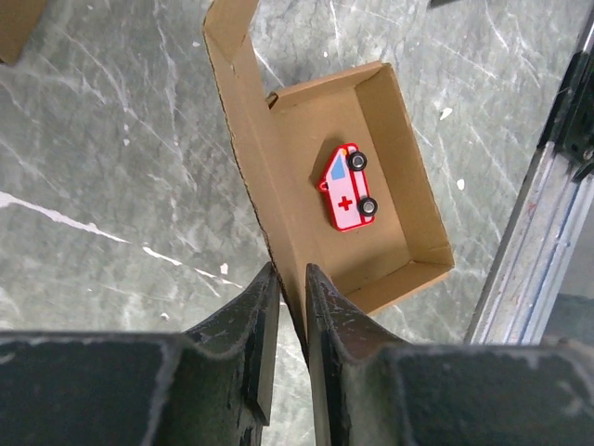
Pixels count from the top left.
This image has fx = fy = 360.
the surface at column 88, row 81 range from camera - 10.3 inches
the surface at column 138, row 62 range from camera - 10.6 inches
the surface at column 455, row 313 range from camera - 14.4 inches
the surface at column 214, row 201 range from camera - 11.4 inches
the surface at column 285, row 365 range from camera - 12.4 inches
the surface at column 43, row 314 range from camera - 10.2 inches
